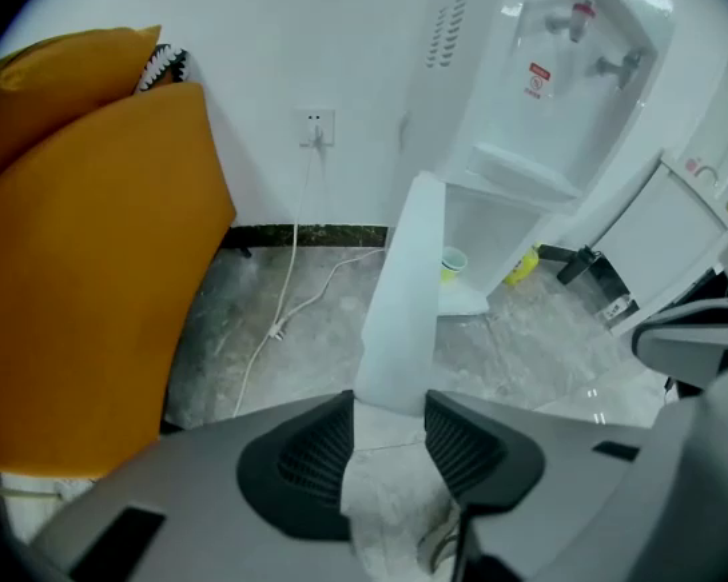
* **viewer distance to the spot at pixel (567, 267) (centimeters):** 67.8
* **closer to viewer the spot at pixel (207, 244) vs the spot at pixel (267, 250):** spot at pixel (207, 244)
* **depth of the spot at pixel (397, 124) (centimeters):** 38.5
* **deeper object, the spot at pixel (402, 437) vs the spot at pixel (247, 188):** spot at pixel (247, 188)
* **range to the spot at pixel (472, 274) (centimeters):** 54.4
